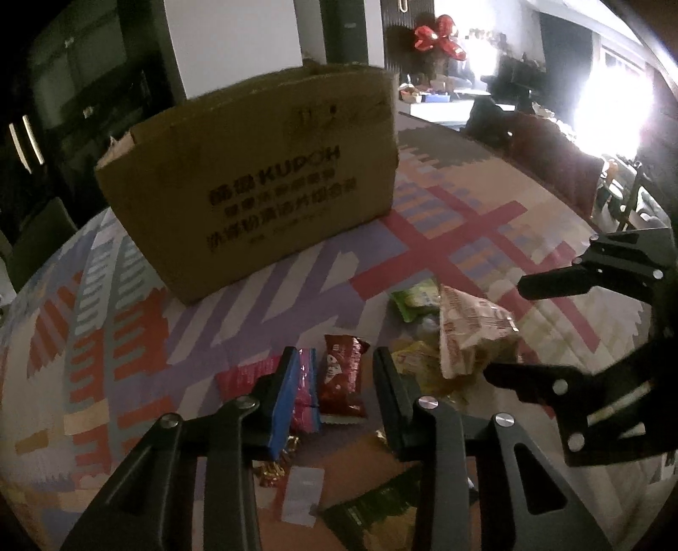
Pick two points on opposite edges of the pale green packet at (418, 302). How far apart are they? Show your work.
True span ≈ 2.3 cm
Endpoints: (412, 286), (423, 314)
Span in the image = √((423 - 412)² + (314 - 286)²) = 30 px
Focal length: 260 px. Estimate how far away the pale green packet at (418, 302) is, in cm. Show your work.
Depth = focal length × true span / span in the image = 260 × 2.3 / 30 = 19.9 cm
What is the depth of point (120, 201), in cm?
11.9
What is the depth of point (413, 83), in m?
1.83
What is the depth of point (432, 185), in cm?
30.1
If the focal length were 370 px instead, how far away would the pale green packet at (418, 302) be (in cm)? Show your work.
Depth = focal length × true span / span in the image = 370 × 2.3 / 30 = 28.4 cm
